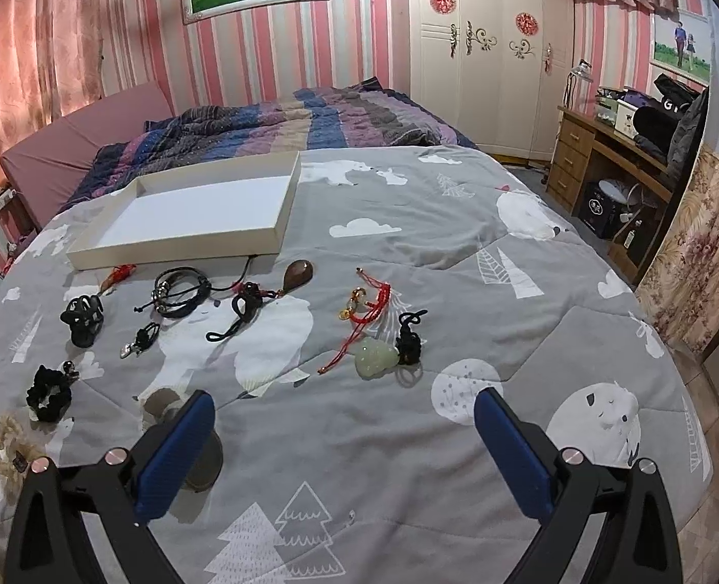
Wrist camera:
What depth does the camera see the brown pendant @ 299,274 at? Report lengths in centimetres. about 29.5 cm
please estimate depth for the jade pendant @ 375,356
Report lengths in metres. about 0.236 m
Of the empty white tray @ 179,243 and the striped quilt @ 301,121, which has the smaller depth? the empty white tray
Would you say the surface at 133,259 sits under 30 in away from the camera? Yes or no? yes
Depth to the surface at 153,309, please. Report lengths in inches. about 10.5 in
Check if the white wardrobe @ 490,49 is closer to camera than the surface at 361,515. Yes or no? no
